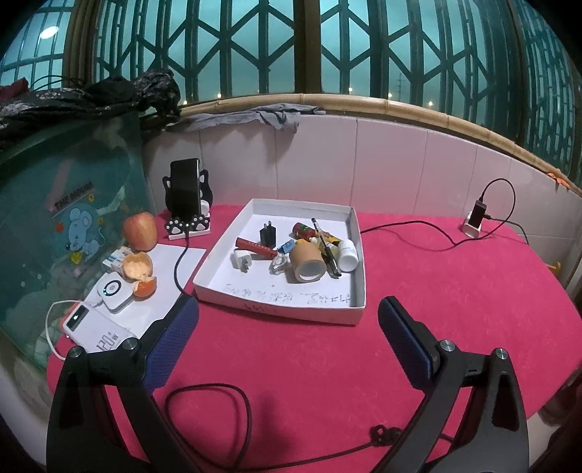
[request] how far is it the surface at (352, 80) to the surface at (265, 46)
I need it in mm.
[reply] Around 310 millimeters, point to point.
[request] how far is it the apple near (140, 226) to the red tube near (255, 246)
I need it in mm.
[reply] Around 253 millimeters, point to point.
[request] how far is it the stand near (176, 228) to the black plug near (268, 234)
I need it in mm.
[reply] Around 216 millimeters, point to point.
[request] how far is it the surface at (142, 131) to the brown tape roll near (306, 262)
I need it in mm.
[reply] Around 569 millimeters, point to point.
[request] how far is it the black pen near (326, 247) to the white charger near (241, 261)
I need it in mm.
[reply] Around 154 millimeters, point to point.
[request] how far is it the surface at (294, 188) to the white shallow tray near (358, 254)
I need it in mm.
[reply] Around 266 millimeters, point to point.
